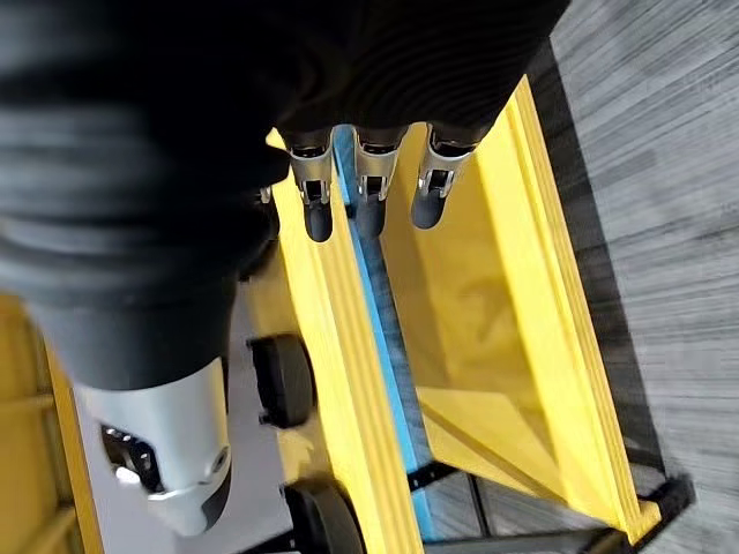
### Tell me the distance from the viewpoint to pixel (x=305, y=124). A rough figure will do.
0.09 metres.

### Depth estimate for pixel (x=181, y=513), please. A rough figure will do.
0.08 metres.

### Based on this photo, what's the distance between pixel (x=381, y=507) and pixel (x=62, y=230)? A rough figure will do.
0.34 metres.

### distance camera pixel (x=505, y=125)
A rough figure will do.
0.51 metres.

